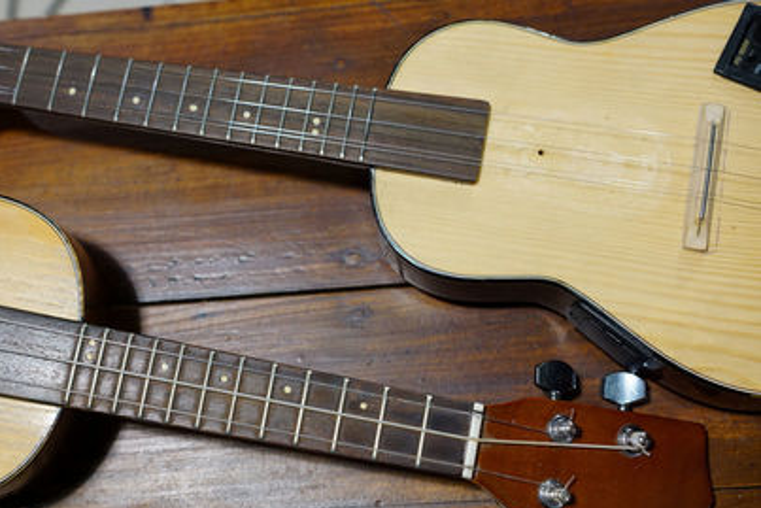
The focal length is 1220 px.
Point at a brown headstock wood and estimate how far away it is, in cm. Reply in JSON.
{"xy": [597, 469], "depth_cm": 52.5}
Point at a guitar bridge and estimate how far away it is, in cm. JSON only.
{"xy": [703, 178], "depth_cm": 56.0}
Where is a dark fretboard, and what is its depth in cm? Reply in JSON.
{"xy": [206, 389], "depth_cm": 55.9}
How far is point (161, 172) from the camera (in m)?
0.65
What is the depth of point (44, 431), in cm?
56.1
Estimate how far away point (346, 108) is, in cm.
59.1
